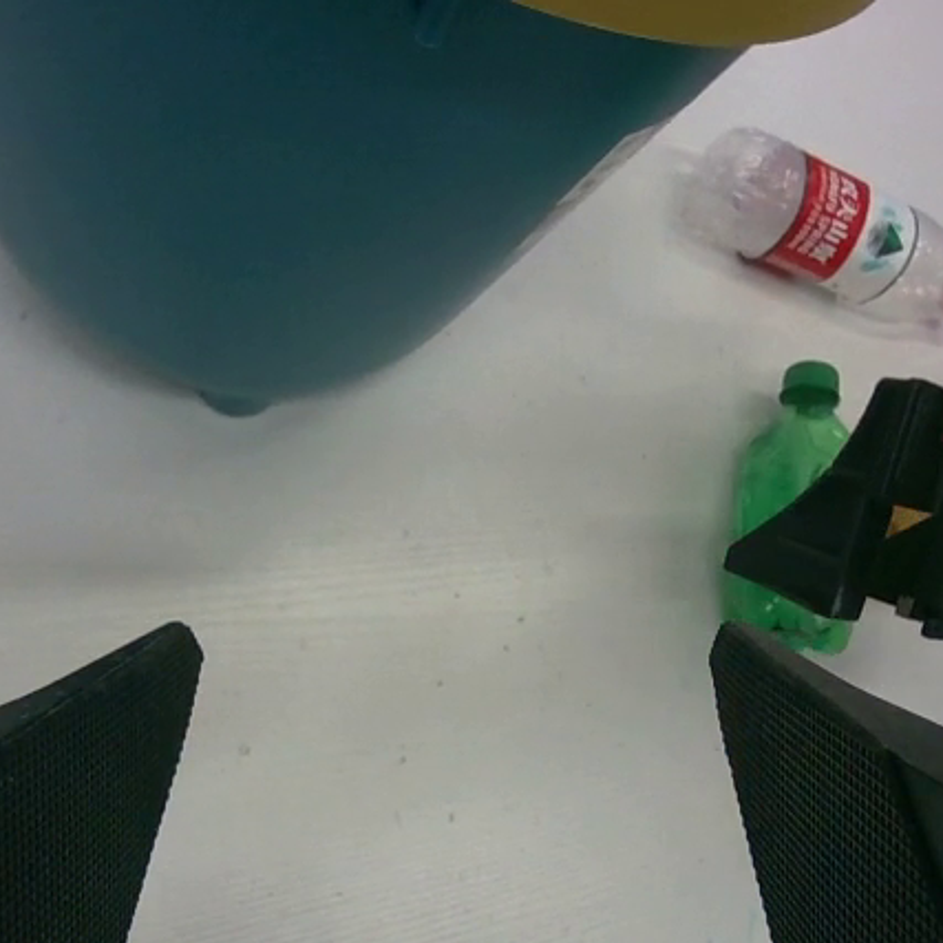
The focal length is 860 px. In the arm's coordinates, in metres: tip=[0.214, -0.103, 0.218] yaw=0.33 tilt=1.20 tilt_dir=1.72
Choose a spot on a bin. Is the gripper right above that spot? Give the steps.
Bin: at (279, 177)
Going straight down, the gripper lands at: (229, 757)
Offset right in the image: about -0.032 m, ignoring height (the point only appears right of the landing spot because of the viewpoint)
Offset up in the image: about 0.113 m
Image right, in the arm's axes = (cos(yaw), sin(yaw)) = (cos(0.33), sin(0.33)) = (0.946, 0.324)
Image up, in the arm's axes = (-sin(yaw), cos(yaw)) = (-0.324, 0.946)
Move = offset right * image right + offset up * image up = -0.032 * (0.946, 0.324) + 0.113 * (-0.324, 0.946) = (-0.067, 0.097) m
Goal = tip + move = (0.214, -0.103) + (-0.067, 0.097) = (0.147, -0.006) m
Distance to move = sqrt((-0.067)^2 + 0.097^2) = 0.118 m
Lined up (within 0.02 m)? 0.118 >= 0.02, so no
